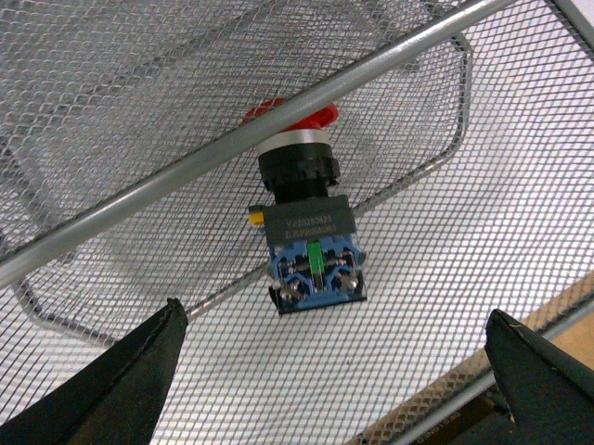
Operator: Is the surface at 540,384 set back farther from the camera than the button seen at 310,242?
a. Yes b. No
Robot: b
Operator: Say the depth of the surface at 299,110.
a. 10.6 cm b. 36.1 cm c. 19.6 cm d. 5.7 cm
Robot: a
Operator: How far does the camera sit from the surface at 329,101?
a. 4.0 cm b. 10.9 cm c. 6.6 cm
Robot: b
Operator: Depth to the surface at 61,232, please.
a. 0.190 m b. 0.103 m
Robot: b
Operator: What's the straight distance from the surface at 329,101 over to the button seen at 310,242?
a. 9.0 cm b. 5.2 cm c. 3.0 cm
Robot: b
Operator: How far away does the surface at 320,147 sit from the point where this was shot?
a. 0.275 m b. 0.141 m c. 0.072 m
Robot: b
